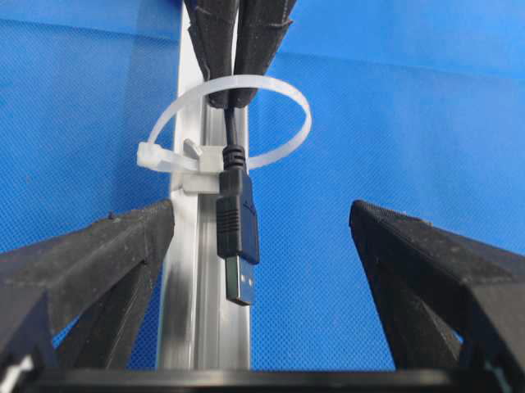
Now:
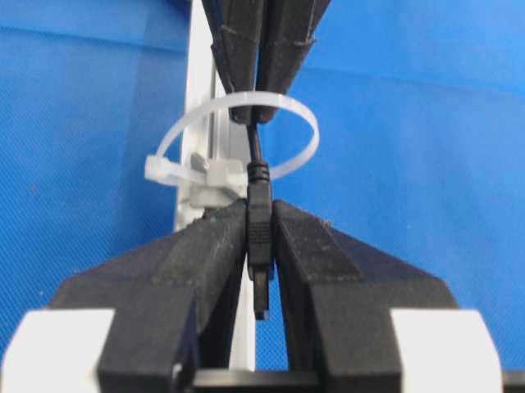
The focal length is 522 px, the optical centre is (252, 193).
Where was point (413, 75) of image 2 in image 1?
[409, 61]
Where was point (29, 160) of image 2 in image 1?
[22, 150]
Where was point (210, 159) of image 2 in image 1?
[203, 145]
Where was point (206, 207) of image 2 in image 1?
[199, 194]
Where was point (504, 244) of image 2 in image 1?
[502, 229]
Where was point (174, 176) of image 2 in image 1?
[167, 163]
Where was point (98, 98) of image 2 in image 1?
[91, 88]
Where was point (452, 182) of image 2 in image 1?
[449, 168]
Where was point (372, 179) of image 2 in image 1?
[368, 165]
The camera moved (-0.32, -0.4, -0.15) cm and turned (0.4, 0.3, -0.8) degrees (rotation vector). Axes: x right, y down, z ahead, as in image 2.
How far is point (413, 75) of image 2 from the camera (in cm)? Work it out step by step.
In image 1: (409, 61)
Lens distortion: small
Without the rotation = (409, 61) rotated by (-0.4, -0.3, 0.8) degrees = (408, 67)
Parallax in y = 67 - 75 = -8 px, too small to triangulate
Depth ~ 28.6 cm
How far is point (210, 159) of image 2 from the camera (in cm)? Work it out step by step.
In image 1: (203, 145)
Lens distortion: small
Without the rotation = (203, 145) rotated by (-0.4, -0.3, 0.8) degrees = (201, 148)
Parallax in y = 148 - 159 = -11 px
Pixels from centre = 148 - 193 = -45 px
Depth = (focal length * move down - pixels from centre * move ahead) / parallax = (522 * (-0.4) - (-45) * (-0.15)) / (-11) = (-208.8 - 6.75) / (-11) = -215.55 / (-11) = 19.6 cm
